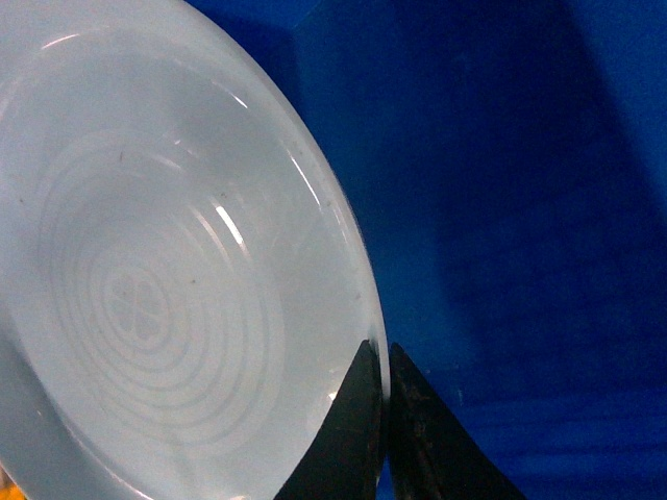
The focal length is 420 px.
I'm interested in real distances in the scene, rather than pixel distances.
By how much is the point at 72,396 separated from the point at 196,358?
0.223 ft

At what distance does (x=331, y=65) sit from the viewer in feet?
1.179

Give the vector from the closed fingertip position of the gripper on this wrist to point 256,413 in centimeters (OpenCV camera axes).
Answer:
(-3.3, 2.2, 2.2)

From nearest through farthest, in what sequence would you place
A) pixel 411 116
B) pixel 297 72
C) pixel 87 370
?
pixel 87 370 → pixel 411 116 → pixel 297 72

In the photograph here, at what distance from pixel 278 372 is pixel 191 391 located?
0.116 feet

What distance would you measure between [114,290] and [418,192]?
0.219m

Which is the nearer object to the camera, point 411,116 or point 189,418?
point 189,418

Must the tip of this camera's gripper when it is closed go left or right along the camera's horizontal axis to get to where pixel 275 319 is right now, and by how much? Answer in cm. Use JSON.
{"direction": "left", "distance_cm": 2.6}

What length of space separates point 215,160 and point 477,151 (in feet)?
0.715

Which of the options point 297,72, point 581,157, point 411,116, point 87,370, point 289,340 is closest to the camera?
point 289,340

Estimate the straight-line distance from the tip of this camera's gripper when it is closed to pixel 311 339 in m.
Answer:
0.016

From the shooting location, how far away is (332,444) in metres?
0.068

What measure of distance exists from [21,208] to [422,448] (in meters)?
0.145

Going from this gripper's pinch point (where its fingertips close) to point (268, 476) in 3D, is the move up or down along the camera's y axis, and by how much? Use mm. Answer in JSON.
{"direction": "down", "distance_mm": 40}

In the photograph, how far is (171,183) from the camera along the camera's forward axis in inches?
4.63

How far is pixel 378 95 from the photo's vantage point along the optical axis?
1.074ft

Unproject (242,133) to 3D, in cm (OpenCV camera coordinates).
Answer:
(-2.3, -3.0, 9.8)

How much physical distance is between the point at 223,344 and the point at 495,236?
20.0cm

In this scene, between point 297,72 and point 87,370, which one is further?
point 297,72

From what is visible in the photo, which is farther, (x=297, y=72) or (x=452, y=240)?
(x=297, y=72)

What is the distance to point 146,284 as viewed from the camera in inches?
5.10

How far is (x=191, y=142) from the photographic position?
10.6cm

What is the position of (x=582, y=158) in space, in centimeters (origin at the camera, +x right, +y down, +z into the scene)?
(13.9, -5.9, 23.5)

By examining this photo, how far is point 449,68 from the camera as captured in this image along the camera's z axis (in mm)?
293

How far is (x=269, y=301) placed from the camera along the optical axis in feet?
0.378

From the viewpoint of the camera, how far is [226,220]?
0.115m

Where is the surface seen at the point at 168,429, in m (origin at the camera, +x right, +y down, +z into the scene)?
(-0.058, 0.057, 0.141)
